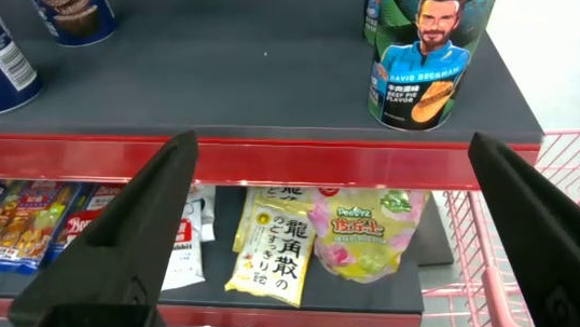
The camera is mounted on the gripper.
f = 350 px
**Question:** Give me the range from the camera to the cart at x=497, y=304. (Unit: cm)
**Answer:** The camera is 37.9 cm from the cart at x=497, y=304.

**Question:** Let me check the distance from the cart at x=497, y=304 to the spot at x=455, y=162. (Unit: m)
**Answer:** Around 0.211 m, point to point.

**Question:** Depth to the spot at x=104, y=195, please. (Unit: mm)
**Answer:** 764 mm from the camera.

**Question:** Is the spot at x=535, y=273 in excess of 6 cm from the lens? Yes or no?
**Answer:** Yes

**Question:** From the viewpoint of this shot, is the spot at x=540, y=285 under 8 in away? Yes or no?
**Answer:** Yes

